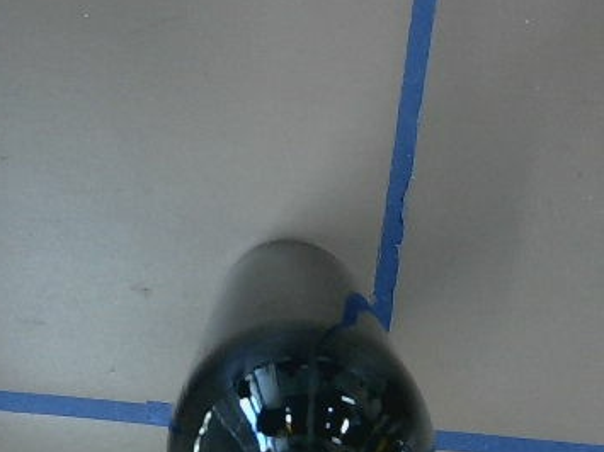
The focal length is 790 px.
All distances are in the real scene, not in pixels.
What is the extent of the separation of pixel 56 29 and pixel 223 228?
111mm

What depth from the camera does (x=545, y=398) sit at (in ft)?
1.21

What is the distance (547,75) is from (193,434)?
0.23 meters

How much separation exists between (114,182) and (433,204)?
0.465 ft

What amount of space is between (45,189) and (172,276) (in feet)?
0.22

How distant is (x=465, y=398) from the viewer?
1.205 feet

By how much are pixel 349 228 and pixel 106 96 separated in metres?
0.12

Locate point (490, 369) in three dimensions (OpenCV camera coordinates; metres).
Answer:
(0.088, 0.067, 0.366)

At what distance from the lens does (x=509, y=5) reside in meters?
0.34

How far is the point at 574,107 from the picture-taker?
1.143 feet

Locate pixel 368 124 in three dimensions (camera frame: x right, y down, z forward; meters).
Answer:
(0.029, -0.044, 0.347)

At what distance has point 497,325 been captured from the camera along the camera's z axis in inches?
14.27

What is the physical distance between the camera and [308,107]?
0.34m

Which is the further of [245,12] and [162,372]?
[162,372]

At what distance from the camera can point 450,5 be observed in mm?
340

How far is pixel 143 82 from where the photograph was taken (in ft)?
1.12

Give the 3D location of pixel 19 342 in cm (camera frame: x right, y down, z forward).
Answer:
(-12.9, 5.3, 35.7)

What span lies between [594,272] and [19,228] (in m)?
0.26

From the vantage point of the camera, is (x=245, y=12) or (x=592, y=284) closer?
(x=245, y=12)

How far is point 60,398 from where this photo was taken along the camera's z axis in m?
0.36
